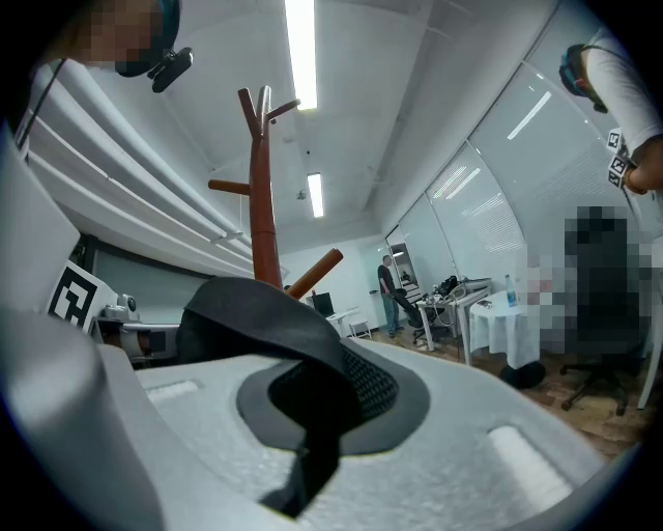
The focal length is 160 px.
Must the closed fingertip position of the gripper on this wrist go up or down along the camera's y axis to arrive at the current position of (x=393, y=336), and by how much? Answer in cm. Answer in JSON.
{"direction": "down", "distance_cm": 158.1}

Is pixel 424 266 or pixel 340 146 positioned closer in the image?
pixel 340 146

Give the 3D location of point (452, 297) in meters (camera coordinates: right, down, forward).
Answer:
(1.272, 0.376, 1.438)

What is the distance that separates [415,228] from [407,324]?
236.6cm

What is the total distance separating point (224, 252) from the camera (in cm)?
194.2

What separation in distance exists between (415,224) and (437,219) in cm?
60.9

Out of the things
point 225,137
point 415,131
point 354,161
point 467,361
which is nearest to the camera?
point 467,361

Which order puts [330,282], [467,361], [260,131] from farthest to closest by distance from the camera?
1. [330,282]
2. [467,361]
3. [260,131]

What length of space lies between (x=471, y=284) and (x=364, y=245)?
312.1cm

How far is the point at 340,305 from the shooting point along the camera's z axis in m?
3.98

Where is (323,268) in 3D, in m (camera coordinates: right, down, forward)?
(-0.012, 0.006, 0.174)

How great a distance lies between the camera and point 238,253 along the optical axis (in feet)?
7.05

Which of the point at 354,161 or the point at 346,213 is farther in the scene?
the point at 346,213

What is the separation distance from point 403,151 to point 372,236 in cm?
240.4

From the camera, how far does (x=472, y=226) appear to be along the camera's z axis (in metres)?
1.60

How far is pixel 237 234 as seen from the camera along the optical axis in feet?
5.15

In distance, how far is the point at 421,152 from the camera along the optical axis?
6.847 ft

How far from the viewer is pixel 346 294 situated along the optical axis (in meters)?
4.05

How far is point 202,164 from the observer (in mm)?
1557

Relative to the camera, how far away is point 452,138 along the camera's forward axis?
4.713 ft

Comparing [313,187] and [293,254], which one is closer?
[313,187]

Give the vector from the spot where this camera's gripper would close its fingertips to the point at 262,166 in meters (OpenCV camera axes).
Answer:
(-0.105, -0.203, 0.104)

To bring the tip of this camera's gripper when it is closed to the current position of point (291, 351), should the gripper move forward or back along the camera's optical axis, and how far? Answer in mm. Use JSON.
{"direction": "back", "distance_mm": 27}

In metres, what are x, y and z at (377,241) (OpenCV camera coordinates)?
(1.253, -0.614, 4.416)

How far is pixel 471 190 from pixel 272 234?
7.738 feet

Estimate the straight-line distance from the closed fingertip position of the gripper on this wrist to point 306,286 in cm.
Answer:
7.3

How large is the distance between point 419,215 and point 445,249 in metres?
0.86
